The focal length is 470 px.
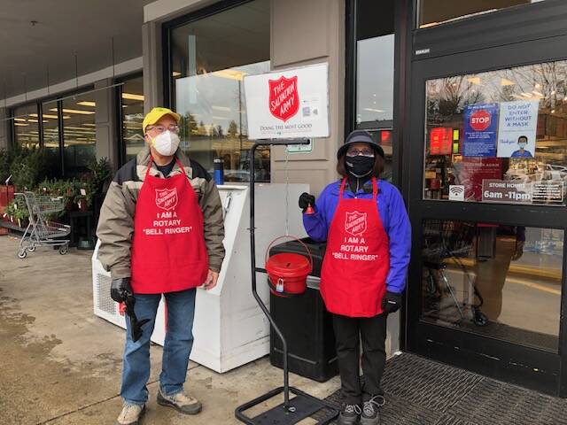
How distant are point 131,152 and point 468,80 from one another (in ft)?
25.2

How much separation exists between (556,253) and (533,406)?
38.0 inches

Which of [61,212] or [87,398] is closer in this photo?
[87,398]

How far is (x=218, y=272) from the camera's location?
9.03ft

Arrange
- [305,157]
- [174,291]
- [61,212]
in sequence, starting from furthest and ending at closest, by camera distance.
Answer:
[61,212], [305,157], [174,291]

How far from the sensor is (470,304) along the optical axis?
3.49 metres

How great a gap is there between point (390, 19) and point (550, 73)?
1331 mm

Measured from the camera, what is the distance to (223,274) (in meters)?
3.26

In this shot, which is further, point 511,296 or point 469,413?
point 511,296

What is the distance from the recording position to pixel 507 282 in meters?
3.36

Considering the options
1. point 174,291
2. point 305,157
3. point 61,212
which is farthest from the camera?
point 61,212

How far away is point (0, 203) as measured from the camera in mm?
10383

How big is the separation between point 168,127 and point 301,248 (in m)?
1.20

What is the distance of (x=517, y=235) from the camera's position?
3176 mm

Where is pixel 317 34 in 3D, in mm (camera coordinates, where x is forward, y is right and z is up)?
(4055, 296, 1551)

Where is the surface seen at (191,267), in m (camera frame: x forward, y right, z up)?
(2.60, -0.51, -0.31)

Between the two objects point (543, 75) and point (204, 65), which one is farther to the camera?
point (204, 65)

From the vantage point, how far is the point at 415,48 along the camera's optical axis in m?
3.52

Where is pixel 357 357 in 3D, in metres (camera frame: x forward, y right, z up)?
(2.73, 0.43, -0.85)

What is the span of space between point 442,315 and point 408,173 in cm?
113

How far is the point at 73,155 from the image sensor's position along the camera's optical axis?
11.3m

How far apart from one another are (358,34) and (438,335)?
253cm

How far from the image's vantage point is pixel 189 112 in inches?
234
